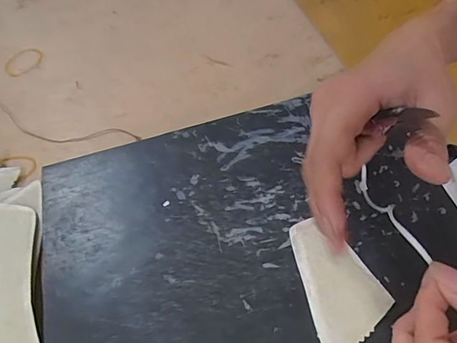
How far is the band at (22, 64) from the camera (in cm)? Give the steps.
Edges: (4, 71), (42, 52)
Real size: about 4.9 cm
Apparent size = sqrt((42 - 4)^2 + (71 - 52)^2) = 42 px
Focal length: about 420 px
Depth = focal length * real size / apparent size = 420 * 4.9 / 42 = 49.0 cm
